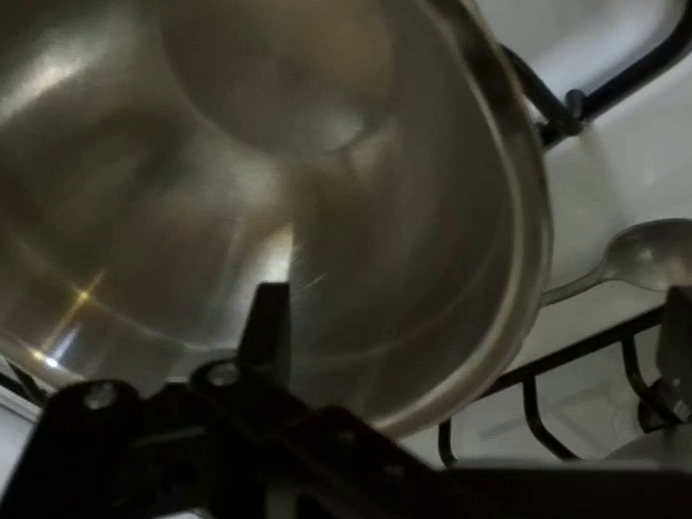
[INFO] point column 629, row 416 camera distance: 0.372 meters.
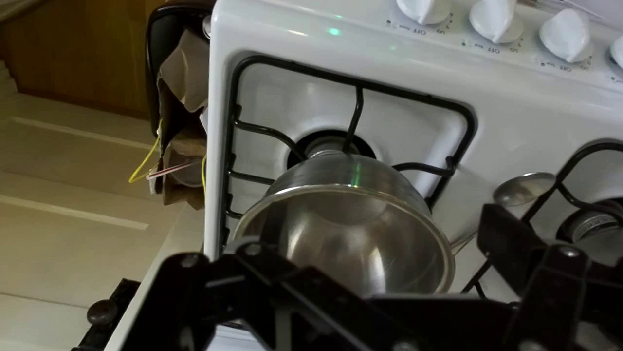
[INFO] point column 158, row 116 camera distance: 0.652 meters.
